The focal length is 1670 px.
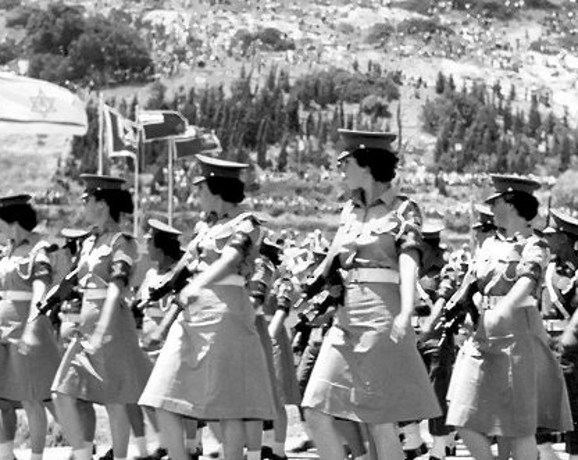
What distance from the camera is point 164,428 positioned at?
928 cm

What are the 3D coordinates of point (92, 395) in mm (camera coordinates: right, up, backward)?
(-1219, -1025, -10392)

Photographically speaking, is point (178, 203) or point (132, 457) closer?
point (132, 457)

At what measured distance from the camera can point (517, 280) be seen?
9.01 meters

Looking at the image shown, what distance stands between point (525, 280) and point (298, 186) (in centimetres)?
5965

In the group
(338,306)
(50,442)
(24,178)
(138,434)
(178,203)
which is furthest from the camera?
(24,178)

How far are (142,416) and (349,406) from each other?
4247mm

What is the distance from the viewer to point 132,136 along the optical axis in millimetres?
38692

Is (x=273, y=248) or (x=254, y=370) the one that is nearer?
(x=254, y=370)

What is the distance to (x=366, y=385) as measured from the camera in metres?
8.20

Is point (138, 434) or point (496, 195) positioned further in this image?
point (138, 434)

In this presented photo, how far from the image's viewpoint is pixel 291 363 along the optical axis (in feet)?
43.6

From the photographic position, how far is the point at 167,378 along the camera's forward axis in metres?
9.18

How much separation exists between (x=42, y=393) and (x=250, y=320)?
2.45 meters

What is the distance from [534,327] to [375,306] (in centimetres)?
171

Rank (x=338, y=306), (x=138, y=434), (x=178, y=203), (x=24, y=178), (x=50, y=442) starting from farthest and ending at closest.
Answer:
(x=24, y=178), (x=178, y=203), (x=50, y=442), (x=138, y=434), (x=338, y=306)

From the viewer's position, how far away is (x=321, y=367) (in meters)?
8.38

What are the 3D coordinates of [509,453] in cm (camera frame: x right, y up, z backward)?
(129, -131, -977)

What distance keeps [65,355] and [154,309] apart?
319 cm

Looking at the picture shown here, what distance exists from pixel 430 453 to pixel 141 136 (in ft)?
85.3

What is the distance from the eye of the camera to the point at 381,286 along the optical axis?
831 cm

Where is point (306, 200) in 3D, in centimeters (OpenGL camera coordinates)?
(68, 115, -6582)

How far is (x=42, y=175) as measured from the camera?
7344 cm
